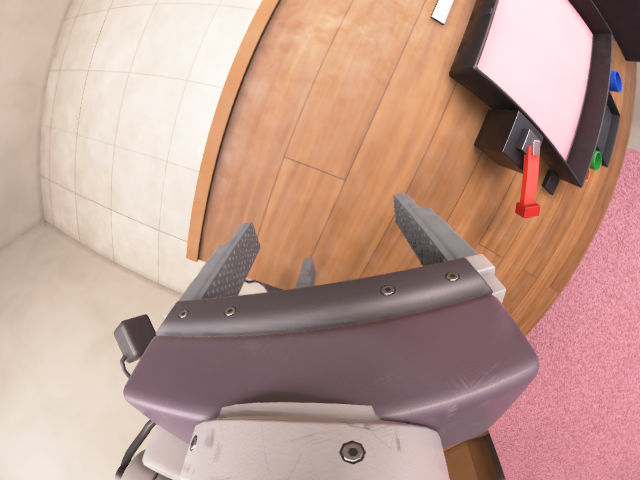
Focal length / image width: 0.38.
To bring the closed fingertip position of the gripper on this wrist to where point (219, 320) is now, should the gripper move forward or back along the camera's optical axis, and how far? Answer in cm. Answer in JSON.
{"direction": "back", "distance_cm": 11.5}

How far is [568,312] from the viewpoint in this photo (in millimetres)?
596

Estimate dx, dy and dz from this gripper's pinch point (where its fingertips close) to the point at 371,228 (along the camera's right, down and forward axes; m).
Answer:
(0.101, -0.009, 0.293)

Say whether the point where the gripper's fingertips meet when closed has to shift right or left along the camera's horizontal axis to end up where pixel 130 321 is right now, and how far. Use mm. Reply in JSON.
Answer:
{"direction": "left", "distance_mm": 117}

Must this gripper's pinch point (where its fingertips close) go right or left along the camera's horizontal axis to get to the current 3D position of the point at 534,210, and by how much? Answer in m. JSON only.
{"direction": "right", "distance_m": 0.391}

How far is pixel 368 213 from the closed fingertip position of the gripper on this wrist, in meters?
0.296

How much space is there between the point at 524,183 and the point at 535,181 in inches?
1.07

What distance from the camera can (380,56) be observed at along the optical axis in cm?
32.9

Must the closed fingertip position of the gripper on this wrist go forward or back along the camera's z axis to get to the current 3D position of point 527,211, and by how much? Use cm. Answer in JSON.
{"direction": "forward", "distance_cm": 13.4}

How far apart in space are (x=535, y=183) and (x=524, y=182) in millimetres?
28

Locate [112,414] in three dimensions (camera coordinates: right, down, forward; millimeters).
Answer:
(-980, 824, 615)

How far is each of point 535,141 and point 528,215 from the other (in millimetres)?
134

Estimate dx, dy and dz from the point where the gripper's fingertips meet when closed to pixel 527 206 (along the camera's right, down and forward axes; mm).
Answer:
(370, -46, 133)

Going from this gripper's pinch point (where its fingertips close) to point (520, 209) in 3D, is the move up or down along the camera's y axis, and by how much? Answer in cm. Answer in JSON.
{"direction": "up", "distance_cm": 4.2}

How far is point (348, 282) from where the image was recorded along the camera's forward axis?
0.075 m

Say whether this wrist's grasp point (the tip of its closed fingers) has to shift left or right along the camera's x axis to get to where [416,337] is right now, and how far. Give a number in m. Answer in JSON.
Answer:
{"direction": "right", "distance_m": 0.019}

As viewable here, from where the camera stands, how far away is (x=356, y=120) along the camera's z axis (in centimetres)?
38.5

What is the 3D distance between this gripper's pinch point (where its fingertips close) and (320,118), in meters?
0.280

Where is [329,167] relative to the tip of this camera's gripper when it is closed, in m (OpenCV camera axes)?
(0.014, -0.117, 0.238)

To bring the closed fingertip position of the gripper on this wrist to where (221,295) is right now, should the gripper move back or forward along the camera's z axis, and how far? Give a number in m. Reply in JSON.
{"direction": "back", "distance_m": 0.065}
